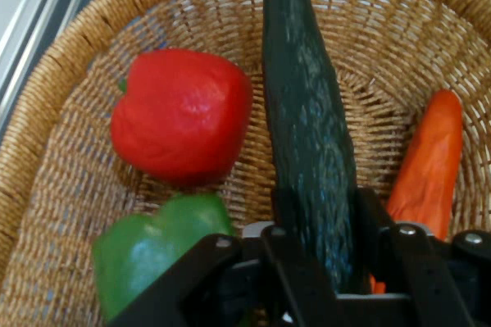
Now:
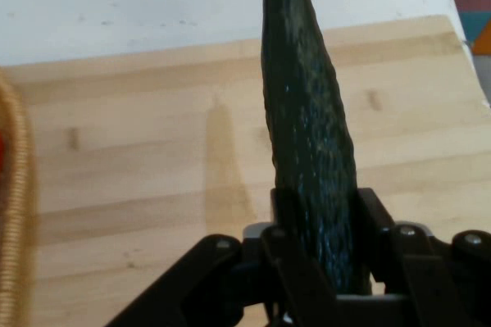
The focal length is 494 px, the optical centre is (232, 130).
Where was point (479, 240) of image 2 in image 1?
on the gripper
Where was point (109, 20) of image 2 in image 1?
out of view
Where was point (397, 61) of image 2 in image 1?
out of view
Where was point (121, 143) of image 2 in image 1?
out of view
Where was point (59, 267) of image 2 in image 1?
out of view
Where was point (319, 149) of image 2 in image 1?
moved
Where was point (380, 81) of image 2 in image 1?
out of view
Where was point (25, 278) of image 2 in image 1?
hidden
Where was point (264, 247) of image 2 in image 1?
on the gripper
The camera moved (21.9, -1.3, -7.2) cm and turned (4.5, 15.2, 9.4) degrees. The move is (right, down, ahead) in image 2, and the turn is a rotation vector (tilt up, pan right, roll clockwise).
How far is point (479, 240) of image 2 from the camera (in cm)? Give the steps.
Same point in image 1: it moves with the camera, so can't triangulate
Depth ~ 13.9 cm
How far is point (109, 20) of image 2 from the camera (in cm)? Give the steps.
Same point in image 1: out of view, so can't triangulate
Depth ~ 48.1 cm
